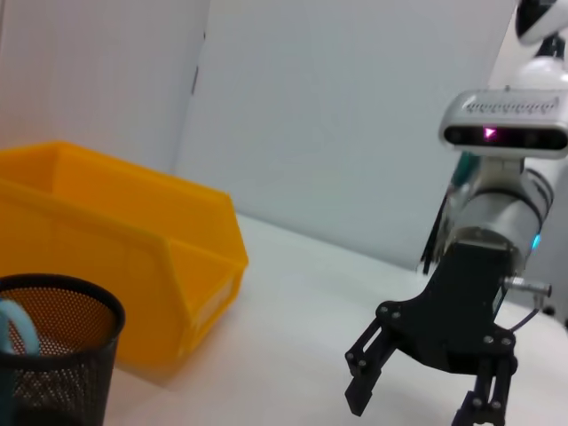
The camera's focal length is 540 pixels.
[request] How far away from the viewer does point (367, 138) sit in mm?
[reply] 770
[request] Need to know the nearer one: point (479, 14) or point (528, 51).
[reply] point (479, 14)
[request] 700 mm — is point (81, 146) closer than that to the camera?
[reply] Yes.
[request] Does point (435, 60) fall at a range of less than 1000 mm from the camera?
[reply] Yes.
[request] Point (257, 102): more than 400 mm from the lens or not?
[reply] Yes.
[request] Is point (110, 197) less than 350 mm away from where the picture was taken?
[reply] No.
